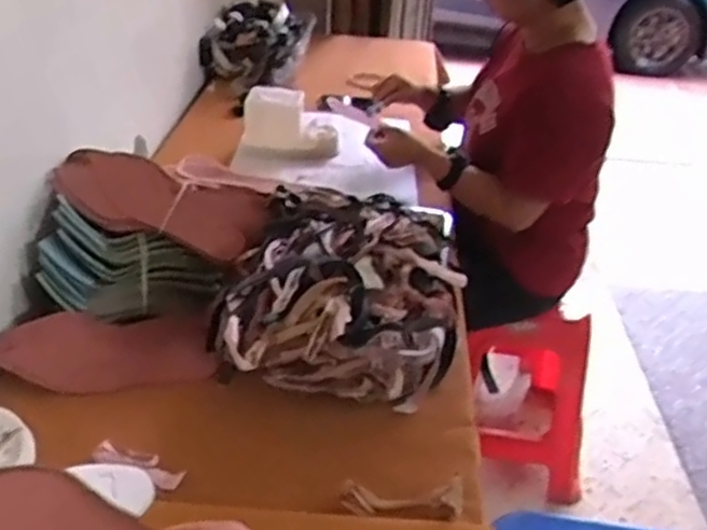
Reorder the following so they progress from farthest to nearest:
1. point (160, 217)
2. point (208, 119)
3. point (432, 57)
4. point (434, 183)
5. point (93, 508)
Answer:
point (432, 57) > point (208, 119) > point (434, 183) > point (160, 217) > point (93, 508)

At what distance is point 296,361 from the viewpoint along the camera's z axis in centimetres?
92.9

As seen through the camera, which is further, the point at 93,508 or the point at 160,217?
the point at 160,217

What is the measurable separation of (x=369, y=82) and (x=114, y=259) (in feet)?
3.38

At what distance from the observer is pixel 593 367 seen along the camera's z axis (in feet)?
6.35

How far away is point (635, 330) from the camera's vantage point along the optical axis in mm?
2276

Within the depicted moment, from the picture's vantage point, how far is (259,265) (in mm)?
970

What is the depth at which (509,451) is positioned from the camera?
1.66 metres

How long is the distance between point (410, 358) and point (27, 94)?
61.6 cm

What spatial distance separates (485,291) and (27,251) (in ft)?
2.80

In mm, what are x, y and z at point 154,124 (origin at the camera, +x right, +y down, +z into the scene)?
(-403, -285, 1529)

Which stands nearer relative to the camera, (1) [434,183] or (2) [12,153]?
(2) [12,153]

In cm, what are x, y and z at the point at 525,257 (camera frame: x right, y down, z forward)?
(30.9, -1.3, 135.5)

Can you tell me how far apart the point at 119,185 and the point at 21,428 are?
39.6 centimetres

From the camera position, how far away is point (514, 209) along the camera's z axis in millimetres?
1374

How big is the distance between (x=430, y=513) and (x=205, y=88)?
1.34 m

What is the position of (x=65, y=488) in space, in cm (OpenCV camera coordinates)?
(-23.6, 18.3, 61.8)

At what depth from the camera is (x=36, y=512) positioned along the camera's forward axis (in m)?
0.60

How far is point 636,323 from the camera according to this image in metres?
2.28

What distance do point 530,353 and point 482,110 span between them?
62.9 cm

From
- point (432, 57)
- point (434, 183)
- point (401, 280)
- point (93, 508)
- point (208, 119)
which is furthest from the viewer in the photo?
point (432, 57)

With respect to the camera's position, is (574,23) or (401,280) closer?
(401,280)

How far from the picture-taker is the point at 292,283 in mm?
905
